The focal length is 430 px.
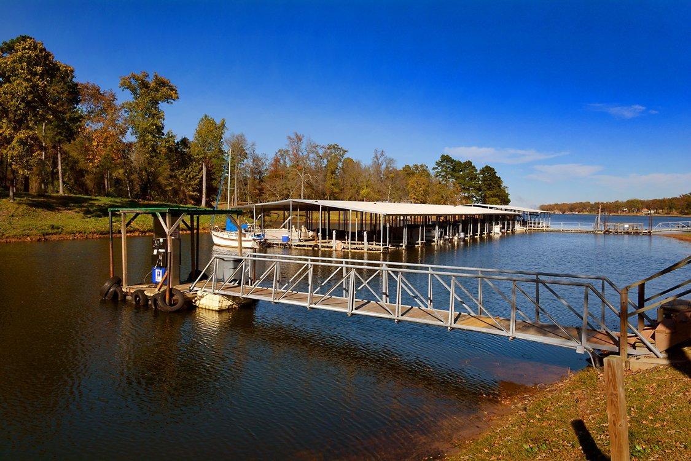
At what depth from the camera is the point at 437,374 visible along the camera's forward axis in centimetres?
1085

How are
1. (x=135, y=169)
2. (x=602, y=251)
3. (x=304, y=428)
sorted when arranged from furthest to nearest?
(x=135, y=169) → (x=602, y=251) → (x=304, y=428)

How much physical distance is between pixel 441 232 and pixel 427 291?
3168 centimetres

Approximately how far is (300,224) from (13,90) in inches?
1403

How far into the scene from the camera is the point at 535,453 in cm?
640

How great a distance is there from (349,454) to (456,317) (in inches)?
229

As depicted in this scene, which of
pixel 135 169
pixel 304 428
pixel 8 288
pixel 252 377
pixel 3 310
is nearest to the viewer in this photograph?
pixel 304 428

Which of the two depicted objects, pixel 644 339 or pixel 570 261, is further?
pixel 570 261

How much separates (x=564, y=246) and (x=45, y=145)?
58978 millimetres

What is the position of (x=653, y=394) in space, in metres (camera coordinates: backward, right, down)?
(-7.44, 5.34, 2.85)

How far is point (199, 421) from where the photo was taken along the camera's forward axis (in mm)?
8523

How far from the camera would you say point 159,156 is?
5878 cm

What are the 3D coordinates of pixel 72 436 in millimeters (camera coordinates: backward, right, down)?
(-7922, -5046, 3793)

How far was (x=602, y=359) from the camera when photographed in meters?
9.82

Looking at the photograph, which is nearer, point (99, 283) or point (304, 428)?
point (304, 428)

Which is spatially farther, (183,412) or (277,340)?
(277,340)

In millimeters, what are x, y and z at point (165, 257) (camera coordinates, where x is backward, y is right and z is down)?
(-17359, -7280, 1106)

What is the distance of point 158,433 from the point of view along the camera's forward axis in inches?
318

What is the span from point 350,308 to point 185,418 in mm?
5640

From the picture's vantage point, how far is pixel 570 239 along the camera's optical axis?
5725cm

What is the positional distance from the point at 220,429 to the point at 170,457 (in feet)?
3.55

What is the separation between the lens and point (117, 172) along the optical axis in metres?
60.3

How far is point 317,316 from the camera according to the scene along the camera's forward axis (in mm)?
16250
